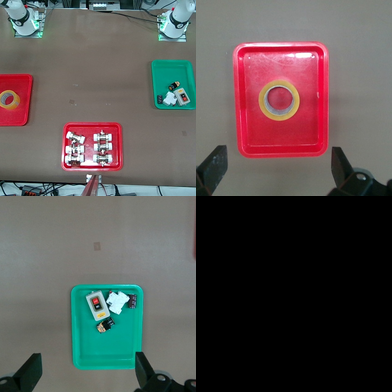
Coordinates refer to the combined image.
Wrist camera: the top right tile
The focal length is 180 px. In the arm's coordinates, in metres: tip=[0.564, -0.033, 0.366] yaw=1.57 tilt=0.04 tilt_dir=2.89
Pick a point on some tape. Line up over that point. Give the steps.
Tape: pixel (279, 115)
Spot straight below the gripper: (286, 97)
Error right in the picture: about -0.022 m
Error up in the picture: about -0.045 m
Picture right, in the arm's axes = (cos(yaw), sin(yaw)) = (cos(1.57), sin(1.57)) = (0.001, 1.000)
Picture up, in the arm's axes = (-sin(yaw), cos(yaw)) = (-1.000, 0.001)
Move = error right * picture right + error up * picture up = -0.022 * (0.001, 1.000) + (-0.045) * (-1.000, 0.001) = (0.045, -0.022) m
Target = tip + move = (0.564, -0.033) + (0.045, -0.022) = (0.609, -0.055) m
Length of the move = sqrt(0.045^2 + (-0.022)^2) = 0.050 m
Already lined up (within 0.02 m)? 0.050 >= 0.02, so no
